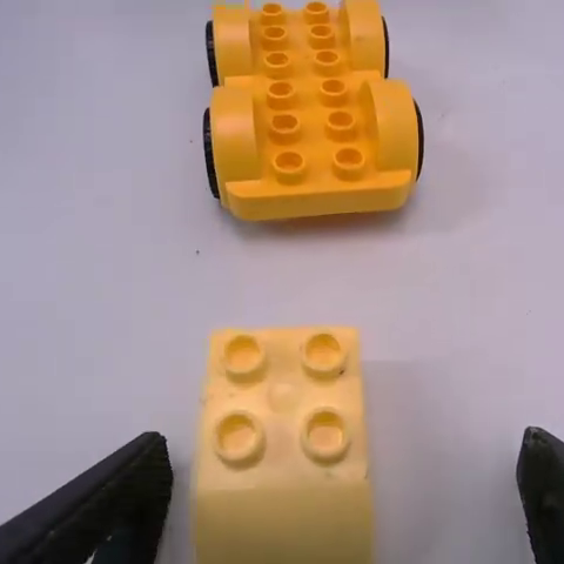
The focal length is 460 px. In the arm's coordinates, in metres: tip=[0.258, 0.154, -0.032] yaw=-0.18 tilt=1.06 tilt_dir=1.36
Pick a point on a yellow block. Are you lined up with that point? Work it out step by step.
Yellow block: pixel (282, 492)
Where the gripper would land if lowered straight down: (343, 456)
Error right in the image ~ -0.012 m
Error up in the image ~ -0.009 m
Image right, in the arm's axes = (cos(yaw), sin(yaw)) = (cos(-0.18), sin(-0.18)) = (0.984, -0.179)
Image up, in the arm's axes = (-sin(yaw), cos(yaw)) = (0.179, 0.984)
Move = error right * image right + error up * image up = -0.012 * (0.984, -0.179) + (-0.009) * (0.179, 0.984) = (-0.013, -0.007) m
Goal = tip + move = (0.258, 0.154) + (-0.013, -0.007) = (0.245, 0.147) m
Length of the move = sqrt((-0.013)**2 + (-0.007)**2) = 0.015 m
Lined up (within 0.02 m)? 0.015 < 0.02, so yes
